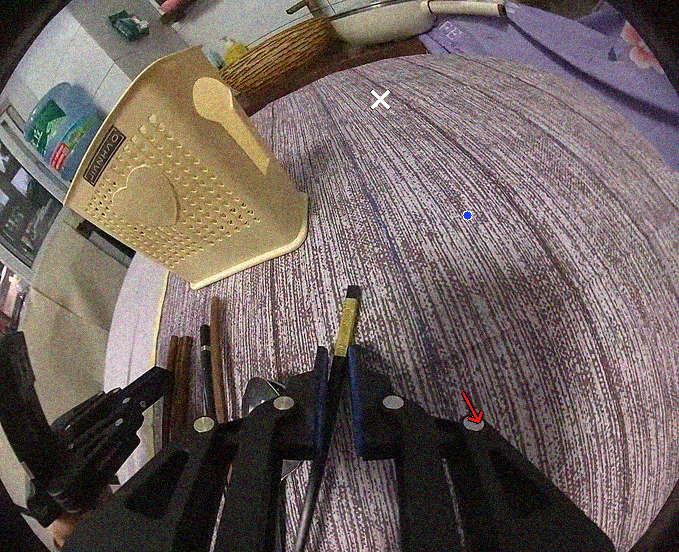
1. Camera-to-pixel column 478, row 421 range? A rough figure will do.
62 mm.
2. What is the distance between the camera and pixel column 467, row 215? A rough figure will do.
139 mm.
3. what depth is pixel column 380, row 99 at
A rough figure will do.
250 mm.
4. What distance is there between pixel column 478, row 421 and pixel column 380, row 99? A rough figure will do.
322 mm.
